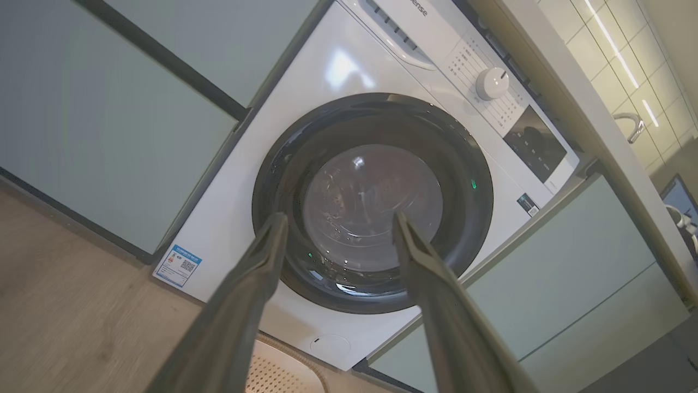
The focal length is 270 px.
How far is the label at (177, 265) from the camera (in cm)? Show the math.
Physical size ≈ 6.5 cm
Edges: (166, 258), (191, 275)
Size in pixels = sqrt((191 - 166)^2 + (275 - 258)^2) = 30 px
Depth = focal length * physical size / size in pixels = 270 * 6.5 / 30 = 58.5 cm
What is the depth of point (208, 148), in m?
0.502
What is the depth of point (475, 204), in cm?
53.3
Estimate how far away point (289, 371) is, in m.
0.579
